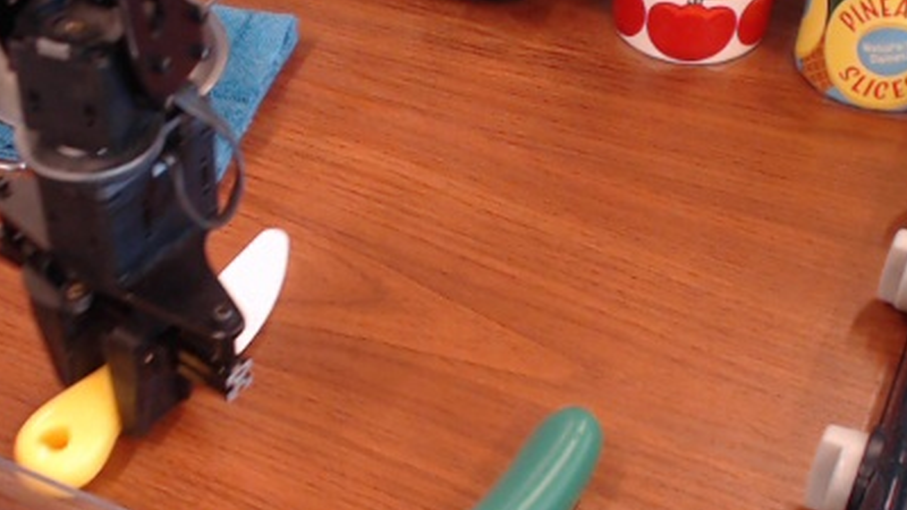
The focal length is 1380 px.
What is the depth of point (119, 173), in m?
0.367
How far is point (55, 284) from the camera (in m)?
0.418
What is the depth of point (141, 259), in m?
0.399
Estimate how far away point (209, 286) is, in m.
0.399
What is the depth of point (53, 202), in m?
0.389
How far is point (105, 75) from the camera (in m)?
0.350
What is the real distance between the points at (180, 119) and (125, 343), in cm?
6.8
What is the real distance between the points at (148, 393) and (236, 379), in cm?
3.1
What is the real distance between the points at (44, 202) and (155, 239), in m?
0.033
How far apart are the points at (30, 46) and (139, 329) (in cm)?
9.3
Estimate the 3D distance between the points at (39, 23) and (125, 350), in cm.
9.9
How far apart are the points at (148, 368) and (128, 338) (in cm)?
1.1
